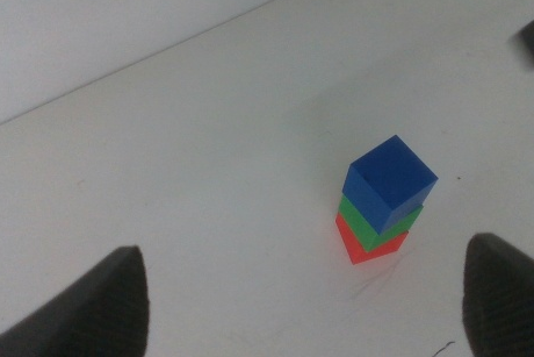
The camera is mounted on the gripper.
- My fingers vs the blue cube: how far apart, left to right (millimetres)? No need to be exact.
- Right 71 mm
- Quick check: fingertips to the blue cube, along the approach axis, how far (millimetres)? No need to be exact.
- 266 mm
